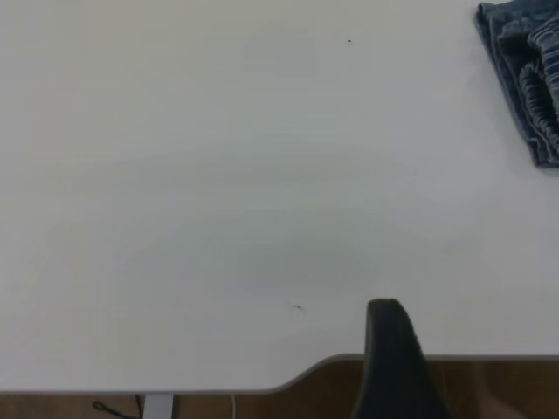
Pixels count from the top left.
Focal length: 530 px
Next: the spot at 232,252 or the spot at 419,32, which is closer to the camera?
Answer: The spot at 232,252
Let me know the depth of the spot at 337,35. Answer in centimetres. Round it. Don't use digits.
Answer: Fifty-five centimetres
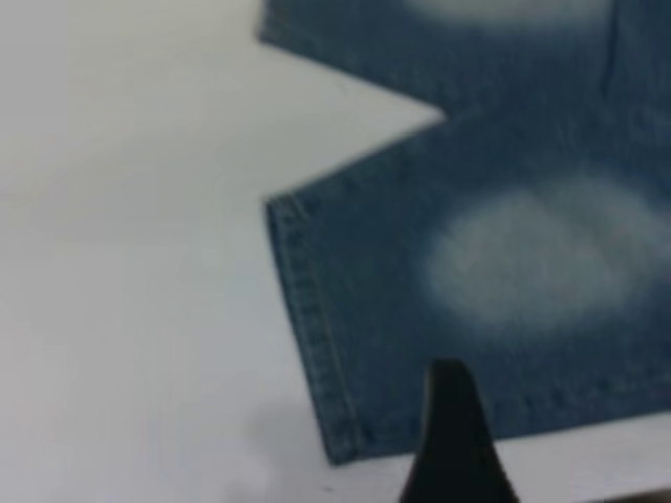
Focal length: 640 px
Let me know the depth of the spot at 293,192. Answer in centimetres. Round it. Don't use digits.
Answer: Forty-three centimetres
